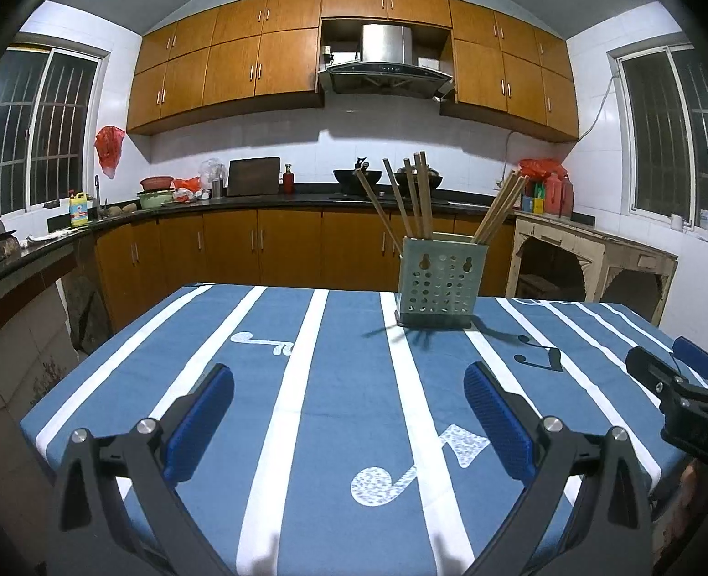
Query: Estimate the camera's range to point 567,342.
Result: Roughly 38.9 cm
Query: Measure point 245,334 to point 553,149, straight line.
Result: Roughly 274.0 cm
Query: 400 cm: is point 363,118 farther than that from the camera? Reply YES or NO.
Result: NO
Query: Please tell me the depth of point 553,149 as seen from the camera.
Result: Roughly 179.9 cm
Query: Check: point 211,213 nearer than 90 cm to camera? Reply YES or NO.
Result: NO
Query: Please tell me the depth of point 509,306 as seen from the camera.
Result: Roughly 54.2 cm
